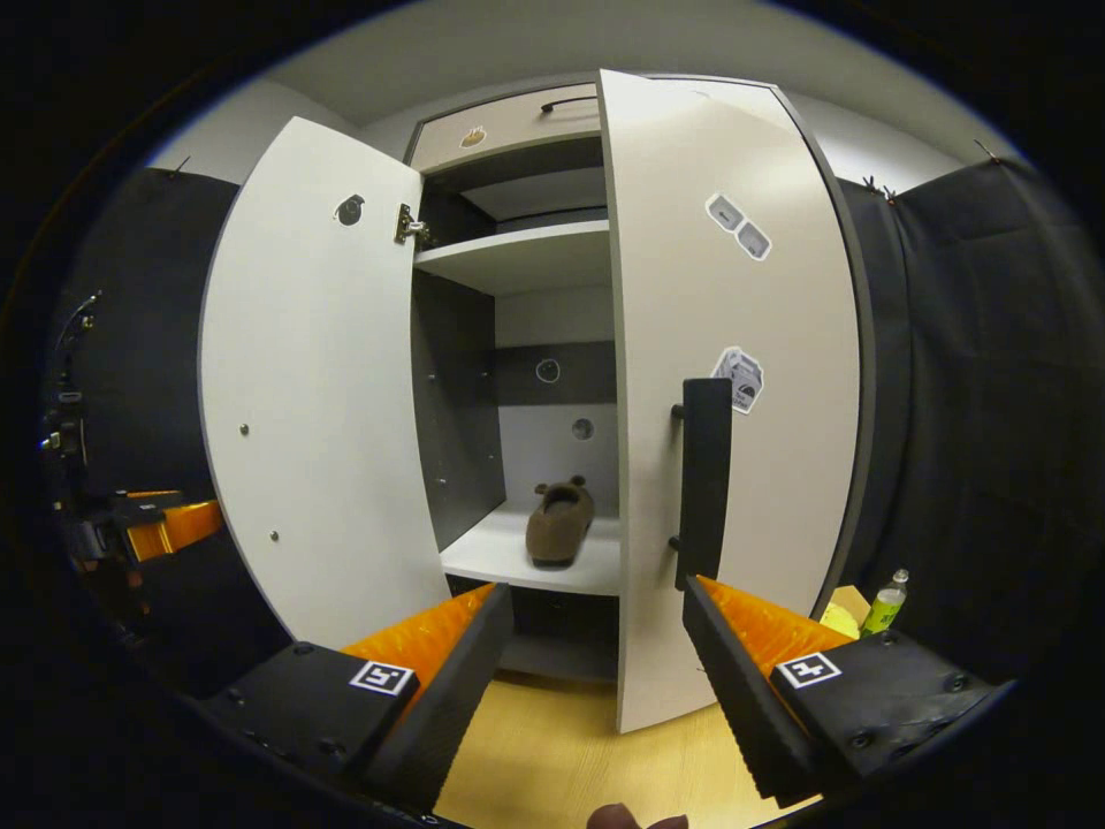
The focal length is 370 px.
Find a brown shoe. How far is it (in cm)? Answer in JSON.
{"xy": [557, 527], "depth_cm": 44.8}
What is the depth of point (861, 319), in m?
0.278
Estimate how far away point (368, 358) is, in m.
0.318
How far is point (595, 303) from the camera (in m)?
0.633
